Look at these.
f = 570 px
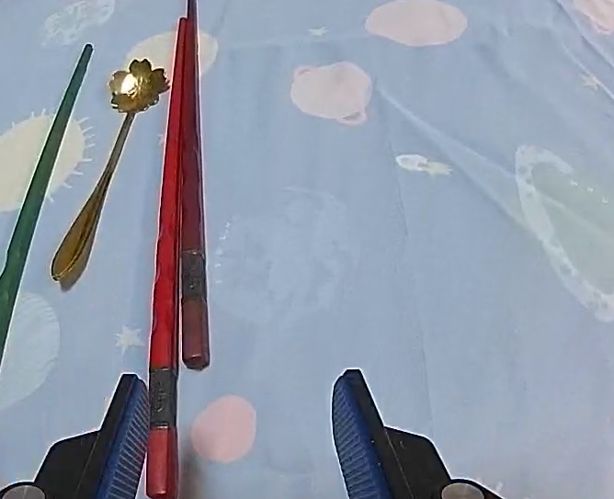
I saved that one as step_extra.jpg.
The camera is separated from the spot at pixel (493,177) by 196 mm.
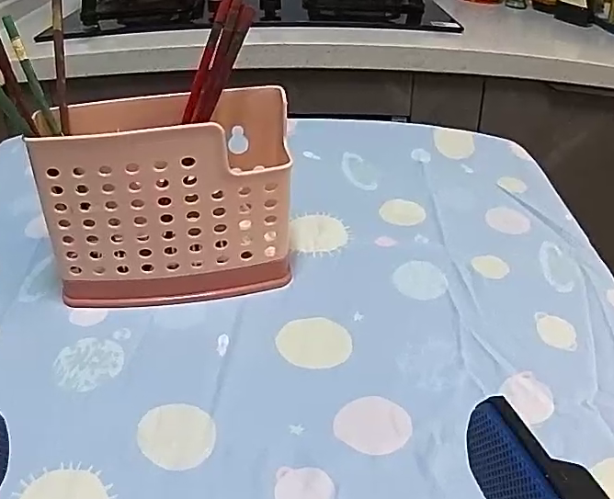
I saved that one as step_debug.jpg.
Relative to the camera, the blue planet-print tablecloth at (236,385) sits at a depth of 368 mm.
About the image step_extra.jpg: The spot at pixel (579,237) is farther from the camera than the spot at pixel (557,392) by 30 mm.
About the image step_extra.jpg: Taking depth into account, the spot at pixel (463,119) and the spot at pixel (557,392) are 113 mm apart.
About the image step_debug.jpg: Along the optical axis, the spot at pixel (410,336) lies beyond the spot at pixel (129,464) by 99 mm.
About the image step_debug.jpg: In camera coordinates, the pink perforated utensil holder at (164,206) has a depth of 362 mm.
